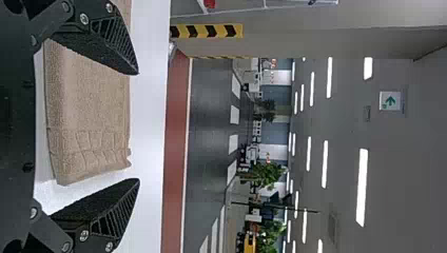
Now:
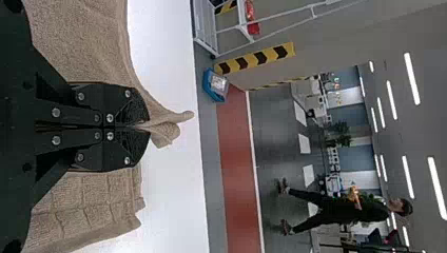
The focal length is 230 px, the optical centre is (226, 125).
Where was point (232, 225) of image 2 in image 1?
hidden
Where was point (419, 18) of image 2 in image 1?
[340, 34]
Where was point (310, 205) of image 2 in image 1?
[229, 169]
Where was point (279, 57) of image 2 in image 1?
[228, 35]
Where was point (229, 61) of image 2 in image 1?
[179, 26]
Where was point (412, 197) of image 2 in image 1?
[308, 170]
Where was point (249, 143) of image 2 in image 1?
[185, 107]
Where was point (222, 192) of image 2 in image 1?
hidden
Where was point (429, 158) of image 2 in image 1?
[325, 141]
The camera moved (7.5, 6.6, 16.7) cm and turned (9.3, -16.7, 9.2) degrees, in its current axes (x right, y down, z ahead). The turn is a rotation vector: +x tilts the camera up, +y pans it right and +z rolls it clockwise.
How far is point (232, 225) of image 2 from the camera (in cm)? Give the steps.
Match in image 1: hidden, so can't triangulate
Depth ~ 232.2 cm
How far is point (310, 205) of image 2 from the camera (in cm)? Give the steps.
Match in image 1: (229, 169)
Lens distortion: small
Without the rotation = (229, 169) rotated by (-9.3, 16.7, -9.2) degrees = (311, 206)
Disparity in x = 311 - 310 = 1 px, too small to triangulate
Depth ~ 624.0 cm
